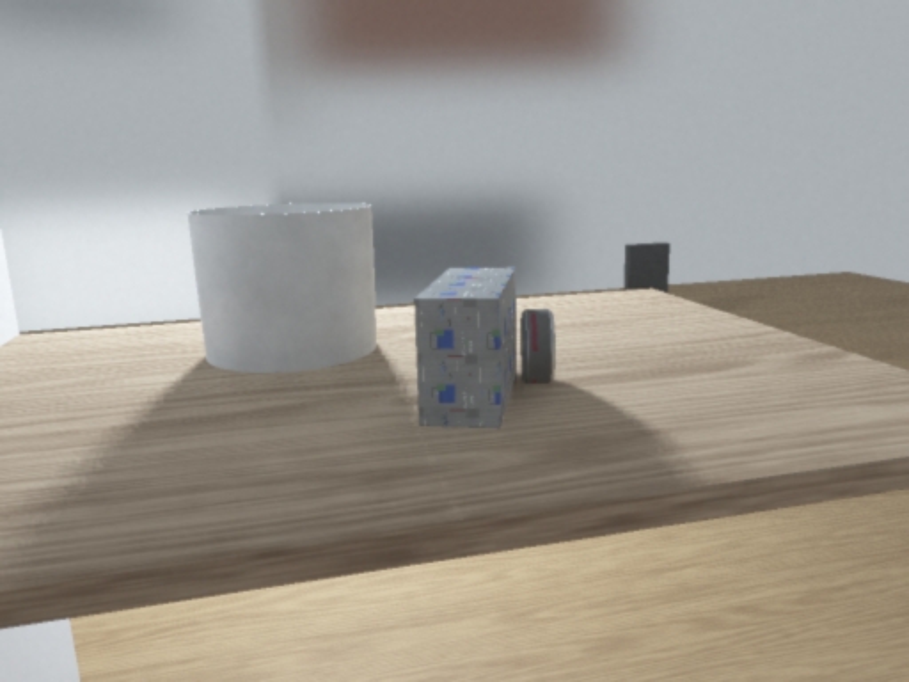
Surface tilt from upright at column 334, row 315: 1°
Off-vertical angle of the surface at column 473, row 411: 0°
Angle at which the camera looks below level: 14°
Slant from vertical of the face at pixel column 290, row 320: 1°
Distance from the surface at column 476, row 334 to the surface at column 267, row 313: 32.7 cm
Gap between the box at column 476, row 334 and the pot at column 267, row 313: 13.8 cm
